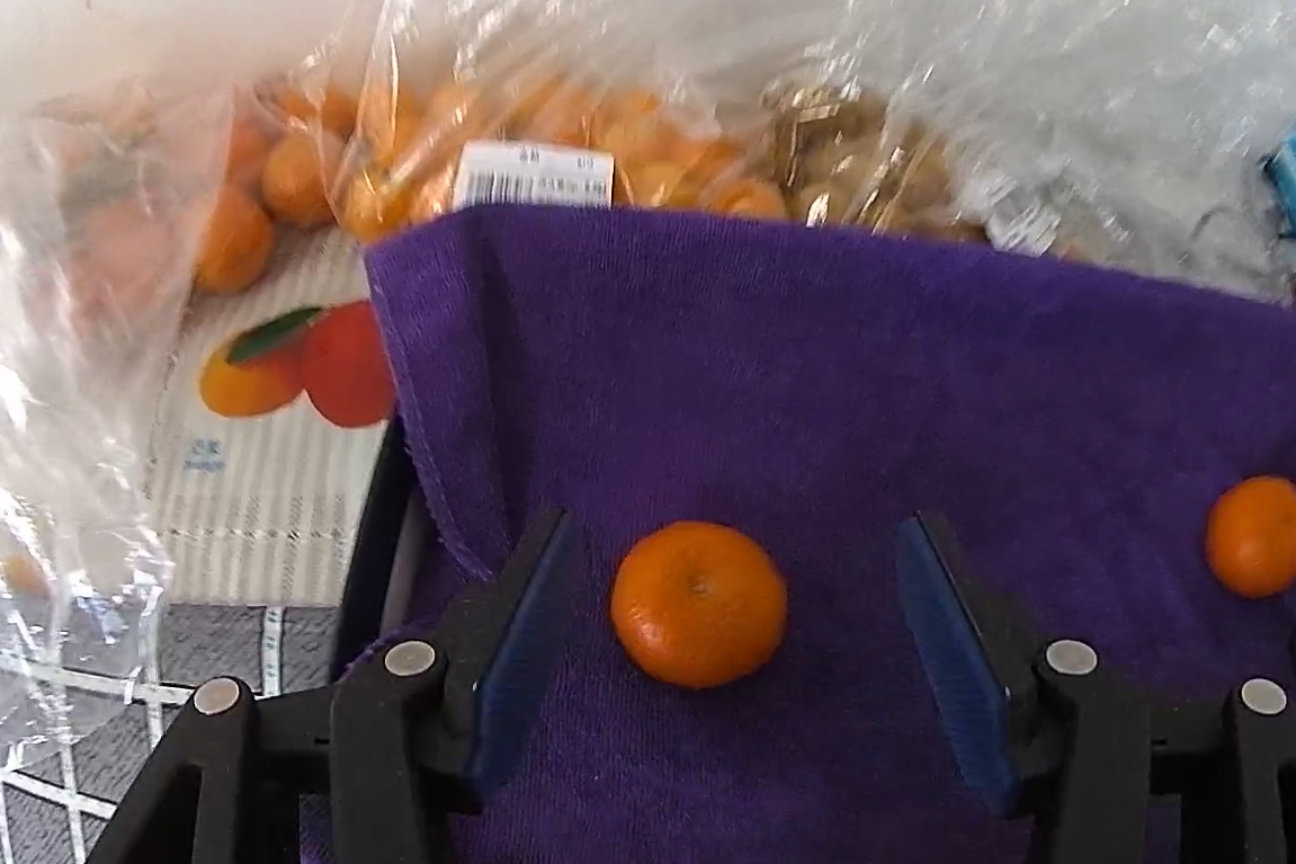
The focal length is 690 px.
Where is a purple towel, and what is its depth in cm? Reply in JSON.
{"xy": [772, 843], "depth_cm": 13.3}
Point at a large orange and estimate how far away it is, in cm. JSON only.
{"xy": [697, 608], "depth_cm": 14.2}
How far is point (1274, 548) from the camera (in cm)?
16.7
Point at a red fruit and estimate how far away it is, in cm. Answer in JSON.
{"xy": [347, 380], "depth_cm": 20.1}
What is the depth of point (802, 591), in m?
0.173
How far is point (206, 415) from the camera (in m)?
0.182
